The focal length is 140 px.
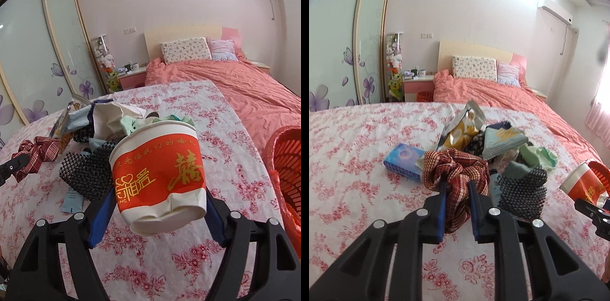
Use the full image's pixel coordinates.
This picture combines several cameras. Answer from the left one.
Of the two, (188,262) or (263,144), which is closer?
(188,262)

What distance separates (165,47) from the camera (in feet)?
5.02

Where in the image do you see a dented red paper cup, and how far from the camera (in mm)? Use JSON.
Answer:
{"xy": [158, 171], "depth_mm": 88}

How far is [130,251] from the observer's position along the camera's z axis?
0.402 ft

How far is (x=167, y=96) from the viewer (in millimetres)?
342

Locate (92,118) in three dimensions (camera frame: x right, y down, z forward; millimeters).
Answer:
(-99, -53, 225)

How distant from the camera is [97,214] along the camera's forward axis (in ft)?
0.23

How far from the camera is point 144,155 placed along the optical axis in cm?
10.0

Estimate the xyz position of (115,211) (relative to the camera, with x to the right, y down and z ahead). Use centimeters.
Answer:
(-4.3, 7.4, 16.1)

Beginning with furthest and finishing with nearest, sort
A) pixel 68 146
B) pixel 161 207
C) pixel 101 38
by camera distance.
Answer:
pixel 101 38 > pixel 68 146 > pixel 161 207

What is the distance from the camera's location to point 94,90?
6.182 feet

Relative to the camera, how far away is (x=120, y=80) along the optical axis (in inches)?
70.18

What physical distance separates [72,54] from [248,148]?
6.605 ft

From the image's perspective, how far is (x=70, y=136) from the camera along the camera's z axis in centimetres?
25.6

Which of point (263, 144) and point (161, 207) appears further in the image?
point (263, 144)

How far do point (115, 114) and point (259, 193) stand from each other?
0.789 feet

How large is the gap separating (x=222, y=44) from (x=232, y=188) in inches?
86.71

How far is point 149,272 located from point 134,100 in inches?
14.49
